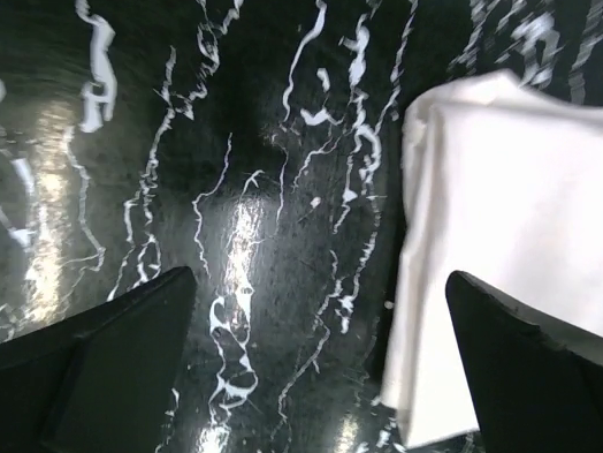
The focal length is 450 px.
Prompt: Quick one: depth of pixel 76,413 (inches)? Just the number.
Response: 3.2

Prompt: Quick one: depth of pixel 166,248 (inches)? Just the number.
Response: 9.7

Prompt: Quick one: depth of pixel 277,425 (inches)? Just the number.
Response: 11.9

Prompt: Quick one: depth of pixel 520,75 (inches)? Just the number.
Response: 10.7

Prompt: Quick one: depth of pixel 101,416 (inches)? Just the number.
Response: 3.6

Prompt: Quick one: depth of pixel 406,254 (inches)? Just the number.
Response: 10.7

